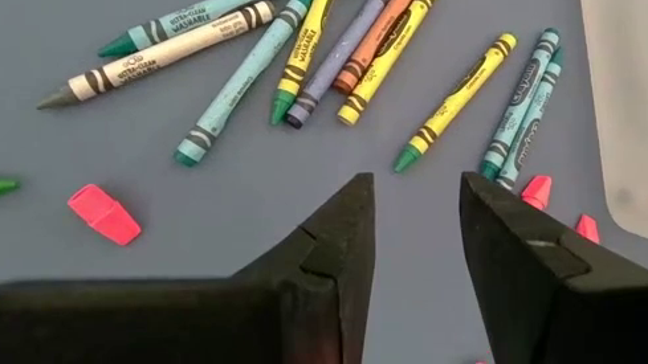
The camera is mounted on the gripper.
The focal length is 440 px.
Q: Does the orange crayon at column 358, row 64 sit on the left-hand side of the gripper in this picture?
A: Yep
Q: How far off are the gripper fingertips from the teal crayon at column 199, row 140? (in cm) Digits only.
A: 9.7
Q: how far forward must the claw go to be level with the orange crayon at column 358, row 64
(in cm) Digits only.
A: 8.9
